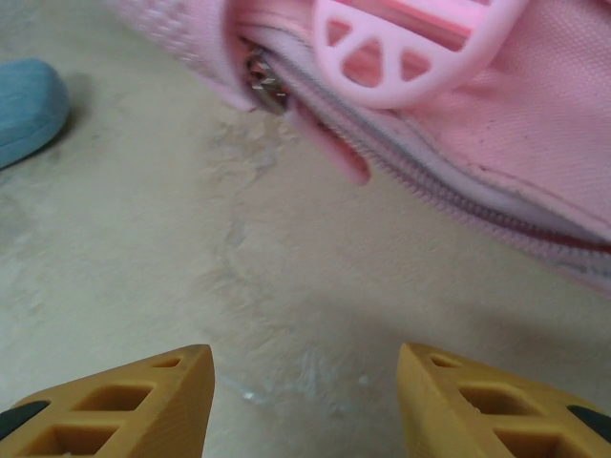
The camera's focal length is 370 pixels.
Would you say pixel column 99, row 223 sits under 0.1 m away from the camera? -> No
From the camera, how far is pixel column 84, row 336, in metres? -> 0.160
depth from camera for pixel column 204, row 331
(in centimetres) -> 15.0
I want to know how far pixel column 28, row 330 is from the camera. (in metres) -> 0.168
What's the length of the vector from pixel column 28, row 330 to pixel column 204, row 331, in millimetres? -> 88
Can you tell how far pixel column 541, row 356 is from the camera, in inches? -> 4.7
